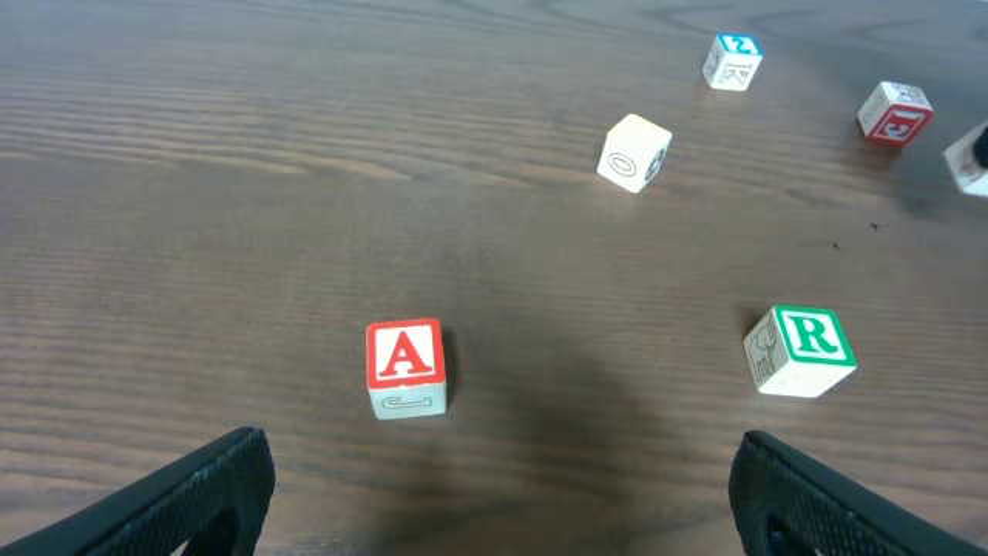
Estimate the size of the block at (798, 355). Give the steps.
Real size ≈ 4.4 cm
Opposite edges: (778, 307), (815, 395)
Size in pixels = √((815 − 778)² + (395 − 307)²) = 95 px
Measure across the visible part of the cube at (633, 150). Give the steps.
Real size ≈ 4.0 cm
Opposite edges: (617, 184), (648, 122)
Size in pixels = √((648 − 617)² + (184 − 122)²) = 69 px
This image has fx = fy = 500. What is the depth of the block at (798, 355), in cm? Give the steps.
Distance from the camera = focal length × real size ÷ size in pixels = 500 × 4.4 ÷ 95 = 23.2 cm
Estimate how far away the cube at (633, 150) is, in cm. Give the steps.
Distance from the camera = focal length × real size ÷ size in pixels = 500 × 4.0 ÷ 69 = 29.0 cm
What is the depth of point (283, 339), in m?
0.231
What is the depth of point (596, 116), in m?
0.358
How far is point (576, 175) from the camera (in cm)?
31.7
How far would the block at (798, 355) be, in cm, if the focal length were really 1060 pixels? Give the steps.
Distance from the camera = focal length × real size ÷ size in pixels = 1060 × 4.4 ÷ 95 = 49.1 cm
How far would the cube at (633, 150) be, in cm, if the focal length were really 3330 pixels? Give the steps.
Distance from the camera = focal length × real size ÷ size in pixels = 3330 × 4.0 ÷ 69 = 193.0 cm
